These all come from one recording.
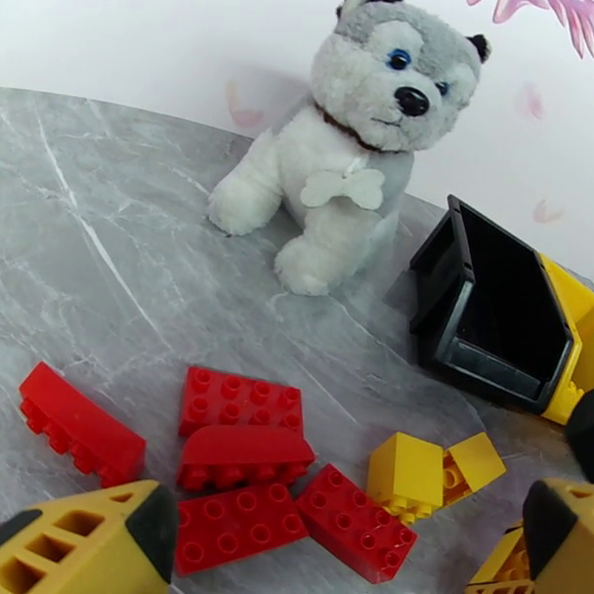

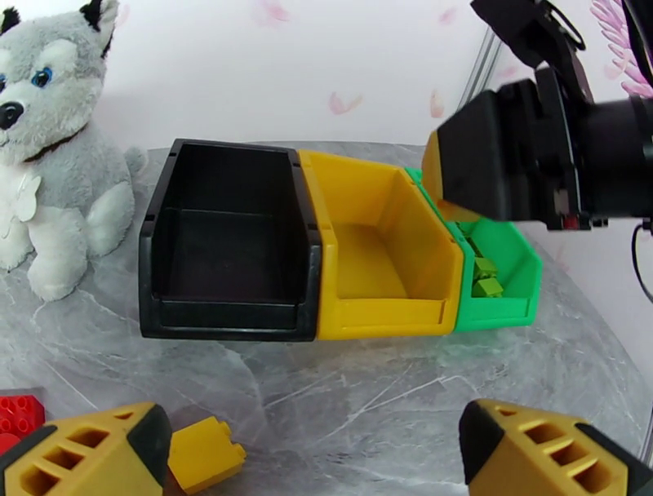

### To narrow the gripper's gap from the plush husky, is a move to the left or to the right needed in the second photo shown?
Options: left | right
left

